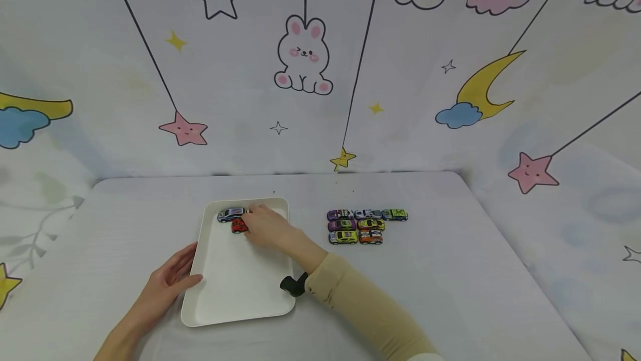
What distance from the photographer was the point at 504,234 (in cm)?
56.6

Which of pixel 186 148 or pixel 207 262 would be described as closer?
pixel 207 262

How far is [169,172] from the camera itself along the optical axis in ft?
2.055

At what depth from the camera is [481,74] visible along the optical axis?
0.475m

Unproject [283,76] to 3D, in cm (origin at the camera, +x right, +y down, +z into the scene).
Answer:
(-6.8, -22.4, 45.7)

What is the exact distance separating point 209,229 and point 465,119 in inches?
25.83

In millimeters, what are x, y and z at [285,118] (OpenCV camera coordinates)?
(-75, -157, 536)

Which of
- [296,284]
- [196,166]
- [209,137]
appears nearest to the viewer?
[296,284]

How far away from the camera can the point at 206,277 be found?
0.452 metres

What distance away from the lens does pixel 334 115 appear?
0.538 m

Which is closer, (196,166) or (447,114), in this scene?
(447,114)

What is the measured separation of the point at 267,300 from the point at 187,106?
453 mm

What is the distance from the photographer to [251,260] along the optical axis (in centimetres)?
48.6

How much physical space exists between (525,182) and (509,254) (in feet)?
0.614

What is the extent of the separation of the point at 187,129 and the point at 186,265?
1.050ft

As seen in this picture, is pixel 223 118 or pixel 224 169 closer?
pixel 223 118

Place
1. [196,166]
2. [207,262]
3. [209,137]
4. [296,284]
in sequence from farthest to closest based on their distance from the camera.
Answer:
[196,166] → [209,137] → [207,262] → [296,284]

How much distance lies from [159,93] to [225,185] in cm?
28.3

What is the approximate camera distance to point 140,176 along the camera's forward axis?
2.055 feet

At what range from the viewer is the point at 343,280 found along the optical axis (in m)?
0.343

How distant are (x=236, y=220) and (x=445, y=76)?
55.8 centimetres

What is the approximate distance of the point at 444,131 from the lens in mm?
602

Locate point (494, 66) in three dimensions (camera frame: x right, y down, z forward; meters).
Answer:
(0.345, -0.249, 0.463)
